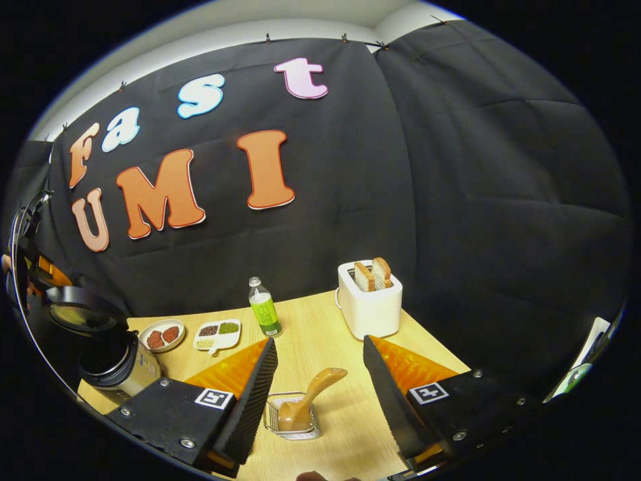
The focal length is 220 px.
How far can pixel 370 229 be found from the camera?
0.82 m

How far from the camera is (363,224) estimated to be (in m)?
0.81

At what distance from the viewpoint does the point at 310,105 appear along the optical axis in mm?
663

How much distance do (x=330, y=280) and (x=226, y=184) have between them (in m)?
0.57

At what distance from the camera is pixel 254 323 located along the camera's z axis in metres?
0.64

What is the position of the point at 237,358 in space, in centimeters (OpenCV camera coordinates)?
(-5.0, 8.2, 10.5)

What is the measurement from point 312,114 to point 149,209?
741 millimetres

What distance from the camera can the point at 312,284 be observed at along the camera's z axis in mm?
828

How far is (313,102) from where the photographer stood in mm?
661

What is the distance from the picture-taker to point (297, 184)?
72.7cm

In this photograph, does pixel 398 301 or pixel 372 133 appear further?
pixel 372 133

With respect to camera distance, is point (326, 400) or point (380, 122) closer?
point (326, 400)

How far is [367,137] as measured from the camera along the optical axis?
28.97 inches

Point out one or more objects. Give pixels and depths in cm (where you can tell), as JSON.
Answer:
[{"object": "bottle", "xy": [264, 310], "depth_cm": 52.5}, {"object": "silvery wire chopstick holder", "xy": [292, 428]}, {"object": "counter", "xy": [319, 334], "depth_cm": 54.9}, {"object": "toaster", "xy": [368, 301], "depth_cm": 44.3}, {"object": "rice cooker", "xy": [115, 365]}, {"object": "wooden spoon", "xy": [309, 397], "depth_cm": 21.1}]

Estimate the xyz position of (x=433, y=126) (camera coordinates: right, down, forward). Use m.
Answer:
(0.434, -0.493, 0.619)

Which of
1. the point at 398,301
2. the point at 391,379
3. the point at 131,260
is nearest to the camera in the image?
the point at 391,379

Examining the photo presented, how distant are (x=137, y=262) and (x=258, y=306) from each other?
0.62 m

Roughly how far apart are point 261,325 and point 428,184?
0.81m
